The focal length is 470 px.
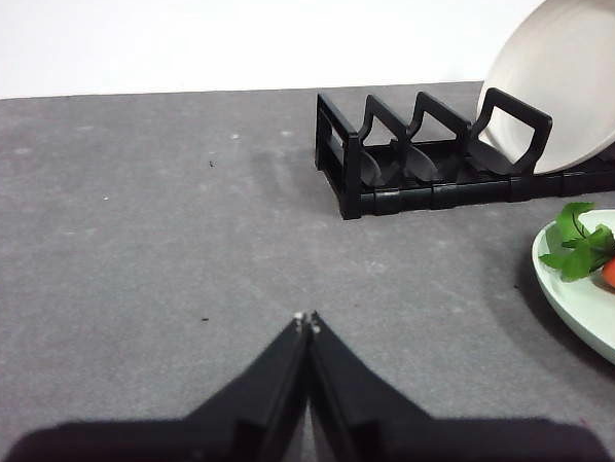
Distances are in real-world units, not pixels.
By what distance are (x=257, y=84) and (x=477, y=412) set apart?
62.1cm

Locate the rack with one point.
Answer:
(433,164)

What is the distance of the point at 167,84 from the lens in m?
0.72

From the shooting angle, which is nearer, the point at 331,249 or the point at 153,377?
the point at 153,377

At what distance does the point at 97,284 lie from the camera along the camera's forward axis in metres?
0.33

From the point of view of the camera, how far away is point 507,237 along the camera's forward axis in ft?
1.29

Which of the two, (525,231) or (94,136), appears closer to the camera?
(525,231)

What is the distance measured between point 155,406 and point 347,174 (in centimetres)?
23.5

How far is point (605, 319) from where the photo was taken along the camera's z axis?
1.001ft

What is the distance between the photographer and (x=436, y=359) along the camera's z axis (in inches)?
10.99

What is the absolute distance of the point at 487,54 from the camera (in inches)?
31.43

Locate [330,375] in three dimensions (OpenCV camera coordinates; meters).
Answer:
(0.005, 0.029, 0.094)

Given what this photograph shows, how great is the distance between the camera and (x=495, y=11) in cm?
75.7

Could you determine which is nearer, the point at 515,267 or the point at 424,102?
the point at 515,267

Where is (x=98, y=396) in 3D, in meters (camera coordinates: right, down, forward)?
(-0.113, 0.089, 0.252)

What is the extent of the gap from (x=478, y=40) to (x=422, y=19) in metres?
0.11

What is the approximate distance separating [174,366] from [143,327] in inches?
1.59

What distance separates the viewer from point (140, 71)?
0.70 metres
